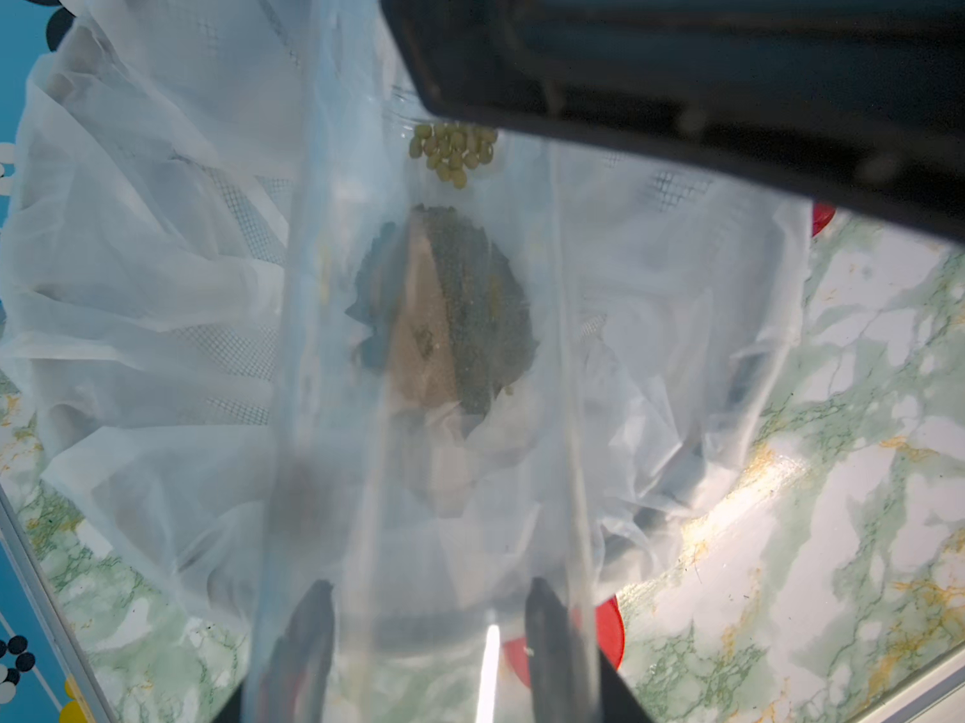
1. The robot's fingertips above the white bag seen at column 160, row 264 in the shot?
no
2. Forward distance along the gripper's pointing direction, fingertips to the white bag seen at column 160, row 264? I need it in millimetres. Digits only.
109
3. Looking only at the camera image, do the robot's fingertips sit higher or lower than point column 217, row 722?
higher
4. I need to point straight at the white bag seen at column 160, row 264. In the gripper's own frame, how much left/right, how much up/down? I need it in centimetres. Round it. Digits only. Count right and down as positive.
[-11, -4]
